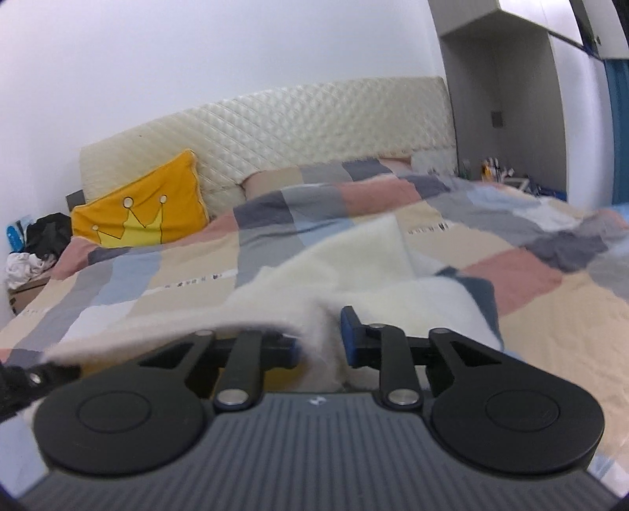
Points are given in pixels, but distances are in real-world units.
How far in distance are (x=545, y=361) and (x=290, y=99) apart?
1.231 m

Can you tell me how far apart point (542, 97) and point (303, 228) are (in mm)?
1351

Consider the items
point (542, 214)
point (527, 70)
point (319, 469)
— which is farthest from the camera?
point (527, 70)

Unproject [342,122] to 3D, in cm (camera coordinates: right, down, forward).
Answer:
(9.6, -52.6, 118.1)

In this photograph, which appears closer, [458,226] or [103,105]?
[458,226]

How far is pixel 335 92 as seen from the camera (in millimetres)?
1151

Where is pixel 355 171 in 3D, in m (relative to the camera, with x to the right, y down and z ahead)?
(0.136, -0.283, 1.116)

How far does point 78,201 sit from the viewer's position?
1.141 meters

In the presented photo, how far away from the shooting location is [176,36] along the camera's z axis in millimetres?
1012

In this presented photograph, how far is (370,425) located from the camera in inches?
1.93

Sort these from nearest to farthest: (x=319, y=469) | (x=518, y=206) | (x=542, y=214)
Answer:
(x=319, y=469), (x=542, y=214), (x=518, y=206)

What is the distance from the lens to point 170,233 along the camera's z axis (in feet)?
3.176

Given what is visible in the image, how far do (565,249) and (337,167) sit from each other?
890 millimetres

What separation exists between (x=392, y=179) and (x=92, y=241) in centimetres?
119.6

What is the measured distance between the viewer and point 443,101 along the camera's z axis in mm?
1243

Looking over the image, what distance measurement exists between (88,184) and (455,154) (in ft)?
5.984

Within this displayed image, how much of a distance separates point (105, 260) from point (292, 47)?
1.188m

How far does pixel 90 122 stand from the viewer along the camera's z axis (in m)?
1.044

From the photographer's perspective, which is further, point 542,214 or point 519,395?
point 542,214

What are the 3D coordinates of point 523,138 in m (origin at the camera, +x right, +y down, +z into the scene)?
(1.098, -0.571, 1.226)

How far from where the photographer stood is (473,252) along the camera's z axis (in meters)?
0.558

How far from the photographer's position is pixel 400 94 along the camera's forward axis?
1.199m

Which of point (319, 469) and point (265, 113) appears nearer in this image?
point (319, 469)
